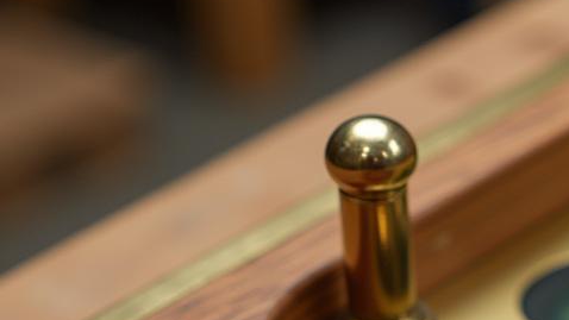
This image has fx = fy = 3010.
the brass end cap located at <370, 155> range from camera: 0.427m
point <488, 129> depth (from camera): 0.501m
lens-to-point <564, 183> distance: 0.509m
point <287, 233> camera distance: 0.471m
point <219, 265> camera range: 0.463m
